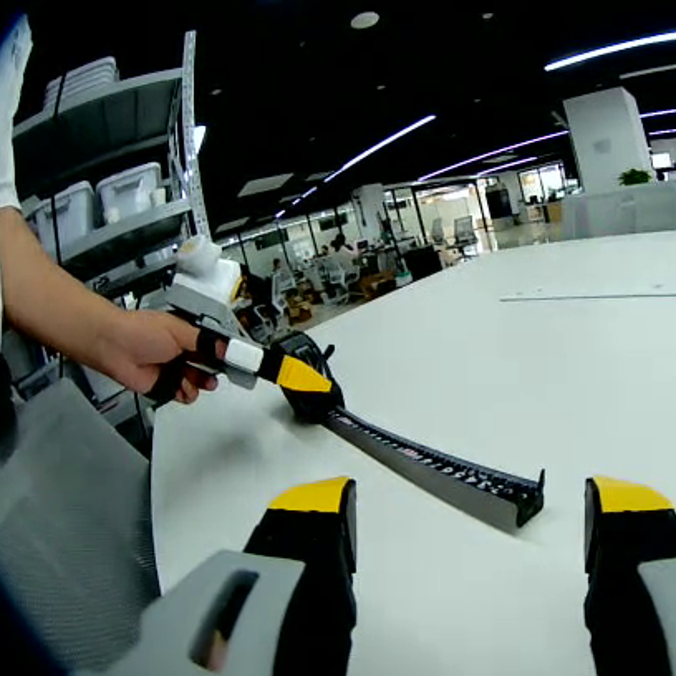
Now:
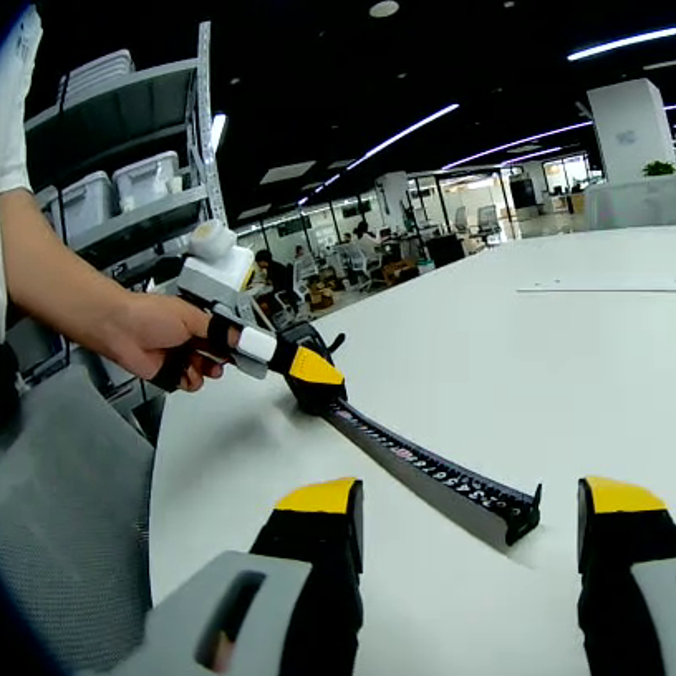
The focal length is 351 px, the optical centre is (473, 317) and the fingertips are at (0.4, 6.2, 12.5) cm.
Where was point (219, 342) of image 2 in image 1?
[208, 354]
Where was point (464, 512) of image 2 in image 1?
[472, 501]
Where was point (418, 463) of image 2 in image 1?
[424, 460]
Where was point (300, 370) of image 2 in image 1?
[287, 379]
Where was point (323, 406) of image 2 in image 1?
[322, 414]
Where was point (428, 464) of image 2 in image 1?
[434, 461]
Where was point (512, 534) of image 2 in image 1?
[522, 516]
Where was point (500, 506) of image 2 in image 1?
[508, 492]
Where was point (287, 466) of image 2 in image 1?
[290, 471]
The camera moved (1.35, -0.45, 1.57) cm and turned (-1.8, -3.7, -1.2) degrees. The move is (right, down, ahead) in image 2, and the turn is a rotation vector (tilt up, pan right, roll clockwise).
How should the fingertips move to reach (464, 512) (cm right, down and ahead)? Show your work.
In image 1: (472, 501)
Lens distortion: significant, but it mostly cancels in the depth
Without the rotation = (472, 501) rotated by (1.8, 3.7, 1.2) degrees = (491, 488)
Parallax in x = 491 - 464 = 27 px
Pixels from centre = 491 - 473 = 18 px
Depth = (focal length * move right - pixels from centre * move ahead) / parallax = (351 * 1.35 - 18 * 1.57) / 27 = (473.85 - 28.26) / 27 = 445.59 / 27 = 16.5 cm
Right of the camera ~ -0.5 cm
Down from the camera ~ 10.3 cm
From the fingertips = (right, down, depth) - fingertips = (-0.5, 10.3, 16.5) - (0.4, 6.2, 12.5) = (-0.9, 4.1, 4.0) cm
If I closed now, would that point be between the fingertips? no
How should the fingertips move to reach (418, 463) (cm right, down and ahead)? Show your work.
In image 1: (424, 460)
Lens distortion: small
Without the rotation = (424, 460) rotated by (1.8, 3.7, 1.2) degrees = (445, 446)
Parallax in x = 445 - 418 = 27 px
Pixels from centre = 445 - 473 = -28 px
Depth = (focal length * move right - pixels from centre * move ahead) / parallax = (351 * 1.35 - (-28) * 1.57) / 27 = (473.85 - (-43.96)) / 27 = 517.81 / 27 = 19.2 cm
Right of the camera ~ -3.2 cm
Down from the camera ~ 8.6 cm
From the fingertips = (right, down, depth) - fingertips = (-3.2, 8.6, 19.2) - (0.4, 6.2, 12.5) = (-3.6, 2.4, 6.7) cm
If I closed now, would that point be between the fingertips? no
